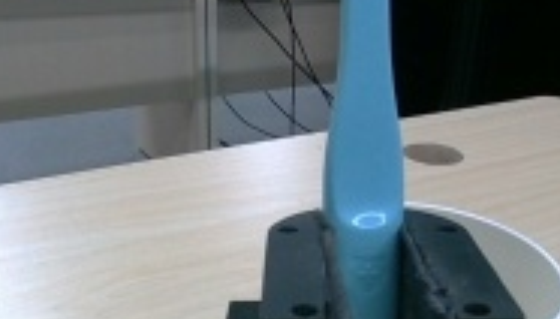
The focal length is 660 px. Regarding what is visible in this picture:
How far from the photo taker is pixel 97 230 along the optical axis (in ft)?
1.240

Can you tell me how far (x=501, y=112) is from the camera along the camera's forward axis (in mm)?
620

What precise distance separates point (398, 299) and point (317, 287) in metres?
0.020

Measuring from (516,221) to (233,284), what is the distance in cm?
19.0

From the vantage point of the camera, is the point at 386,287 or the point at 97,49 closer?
the point at 386,287

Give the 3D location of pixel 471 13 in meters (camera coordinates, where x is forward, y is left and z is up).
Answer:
(1.433, -0.416, 0.315)

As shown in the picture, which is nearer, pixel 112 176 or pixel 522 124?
pixel 112 176

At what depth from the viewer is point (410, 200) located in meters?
0.430

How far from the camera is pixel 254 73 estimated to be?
171.0 centimetres

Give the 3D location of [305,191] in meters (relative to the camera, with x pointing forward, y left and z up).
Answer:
(0.438, -0.018, -0.022)

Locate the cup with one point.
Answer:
(516, 266)

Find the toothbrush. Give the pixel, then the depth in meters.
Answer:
(359, 145), 0.092 meters

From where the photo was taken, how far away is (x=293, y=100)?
5.900 ft

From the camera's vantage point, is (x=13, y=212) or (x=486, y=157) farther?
(x=486, y=157)

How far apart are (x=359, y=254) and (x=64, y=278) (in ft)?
0.878

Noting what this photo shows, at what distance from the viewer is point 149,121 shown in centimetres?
195.4

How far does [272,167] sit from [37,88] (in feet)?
3.637

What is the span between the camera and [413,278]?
0.285 feet

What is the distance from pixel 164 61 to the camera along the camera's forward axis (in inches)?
61.72
